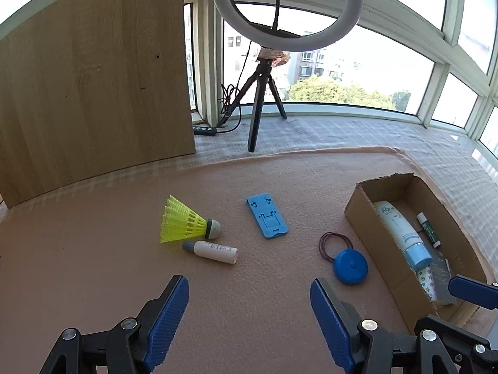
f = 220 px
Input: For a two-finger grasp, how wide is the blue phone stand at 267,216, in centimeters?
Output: It measures about 4 cm.
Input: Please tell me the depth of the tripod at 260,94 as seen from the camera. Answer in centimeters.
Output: About 40 cm.
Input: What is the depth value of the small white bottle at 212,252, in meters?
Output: Approximately 0.27 m.
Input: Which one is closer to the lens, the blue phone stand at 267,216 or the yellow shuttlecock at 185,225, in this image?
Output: The yellow shuttlecock is the nearer one.
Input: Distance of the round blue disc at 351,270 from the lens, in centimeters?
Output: About 26 cm from the camera.
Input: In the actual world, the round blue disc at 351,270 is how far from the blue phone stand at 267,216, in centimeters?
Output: About 14 cm.
